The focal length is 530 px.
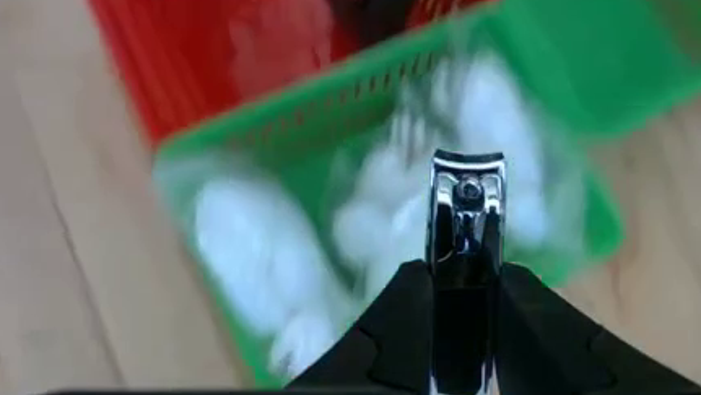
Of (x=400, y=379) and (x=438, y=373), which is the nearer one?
(x=400, y=379)

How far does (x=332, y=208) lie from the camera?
0.221 m

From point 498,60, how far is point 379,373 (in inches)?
6.58

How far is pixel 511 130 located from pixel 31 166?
221 mm

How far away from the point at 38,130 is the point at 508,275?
25.0cm

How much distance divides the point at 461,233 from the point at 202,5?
0.227 meters

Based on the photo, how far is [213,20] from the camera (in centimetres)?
27.4

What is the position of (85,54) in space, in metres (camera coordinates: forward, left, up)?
(0.273, 0.129, 0.070)

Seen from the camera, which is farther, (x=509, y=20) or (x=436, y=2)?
(x=436, y=2)

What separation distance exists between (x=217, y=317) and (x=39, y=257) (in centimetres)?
8.4

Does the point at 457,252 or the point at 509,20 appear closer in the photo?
the point at 457,252

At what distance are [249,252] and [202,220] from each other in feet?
0.061

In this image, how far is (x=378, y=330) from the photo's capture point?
7.4cm

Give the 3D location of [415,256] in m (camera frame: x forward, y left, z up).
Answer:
(0.205, -0.026, -0.023)

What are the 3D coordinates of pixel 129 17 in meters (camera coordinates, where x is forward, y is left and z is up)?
(0.242, 0.096, 0.079)

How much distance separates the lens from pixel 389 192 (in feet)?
0.708

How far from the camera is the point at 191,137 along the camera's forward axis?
20.4 cm

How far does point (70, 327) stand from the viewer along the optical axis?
0.249 meters

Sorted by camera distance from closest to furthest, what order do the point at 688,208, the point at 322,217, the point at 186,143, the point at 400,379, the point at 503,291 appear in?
the point at 400,379, the point at 503,291, the point at 186,143, the point at 322,217, the point at 688,208

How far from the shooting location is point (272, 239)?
0.175 metres

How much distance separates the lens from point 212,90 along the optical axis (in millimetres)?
267

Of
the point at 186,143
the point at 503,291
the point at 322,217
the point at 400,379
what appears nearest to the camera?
the point at 400,379

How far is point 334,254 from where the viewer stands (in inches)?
8.60
